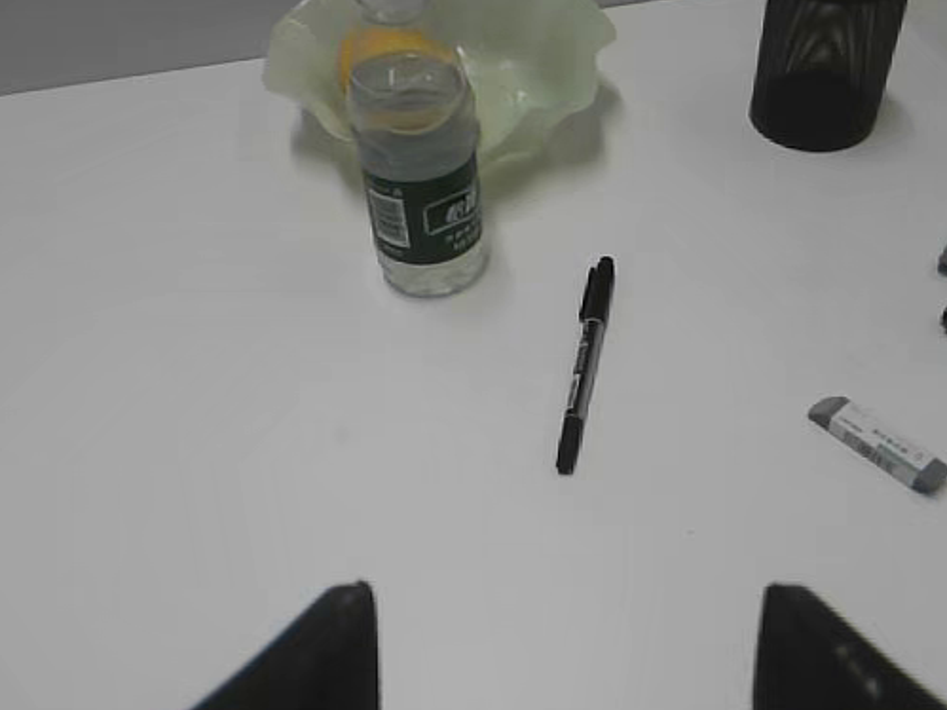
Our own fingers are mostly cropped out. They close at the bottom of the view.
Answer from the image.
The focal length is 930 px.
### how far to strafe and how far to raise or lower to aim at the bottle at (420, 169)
left: 63 mm, then up: 20 mm

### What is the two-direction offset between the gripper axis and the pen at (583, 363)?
right: 15 mm, then down: 70 mm

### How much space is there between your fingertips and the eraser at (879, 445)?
331 mm

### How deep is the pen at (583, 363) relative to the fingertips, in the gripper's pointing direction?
333 mm

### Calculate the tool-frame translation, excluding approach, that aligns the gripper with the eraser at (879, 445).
right: 145 mm, then down: 92 mm

